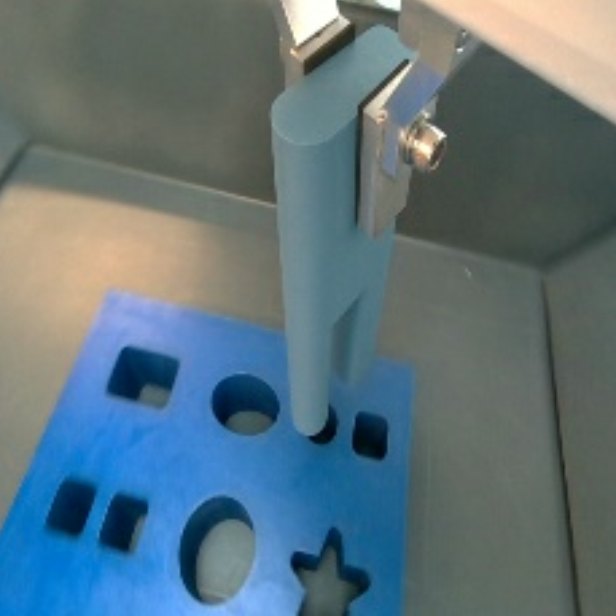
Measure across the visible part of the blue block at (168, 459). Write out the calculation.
Actual span ≈ 23.0 cm
Edges: (35, 453), (406, 471)
Apparent span = sqrt((406 - 35)^2 + (471 - 453)^2) = 371 px
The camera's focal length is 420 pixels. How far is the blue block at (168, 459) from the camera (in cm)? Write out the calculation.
Distance from the camera = focal length * actual span / apparent span = 420 * 23.0 / 371 = 26.0 cm
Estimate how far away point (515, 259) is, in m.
0.408
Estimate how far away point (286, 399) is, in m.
0.283
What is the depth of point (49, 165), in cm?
42.9
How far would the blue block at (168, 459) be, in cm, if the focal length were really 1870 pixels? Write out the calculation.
Distance from the camera = focal length * actual span / apparent span = 1870 * 23.0 / 371 = 115.9 cm
